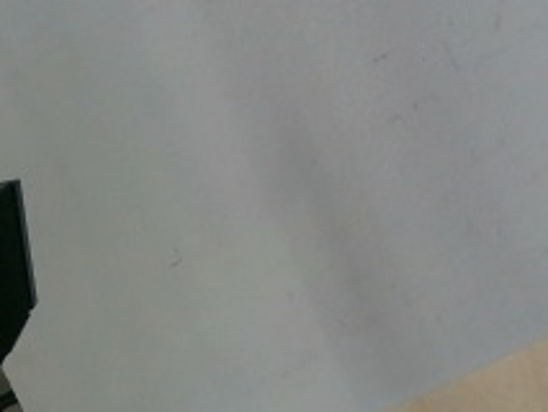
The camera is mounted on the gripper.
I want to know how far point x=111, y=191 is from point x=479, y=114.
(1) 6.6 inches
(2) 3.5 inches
1

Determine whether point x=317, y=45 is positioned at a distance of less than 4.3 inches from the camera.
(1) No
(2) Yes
1

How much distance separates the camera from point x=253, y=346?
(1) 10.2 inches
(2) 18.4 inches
1

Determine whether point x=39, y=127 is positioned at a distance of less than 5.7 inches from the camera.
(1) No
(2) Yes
1

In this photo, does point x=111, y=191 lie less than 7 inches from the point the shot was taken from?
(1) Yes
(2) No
2

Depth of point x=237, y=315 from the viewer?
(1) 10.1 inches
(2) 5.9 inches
1

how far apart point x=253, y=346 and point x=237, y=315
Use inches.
0.6 inches

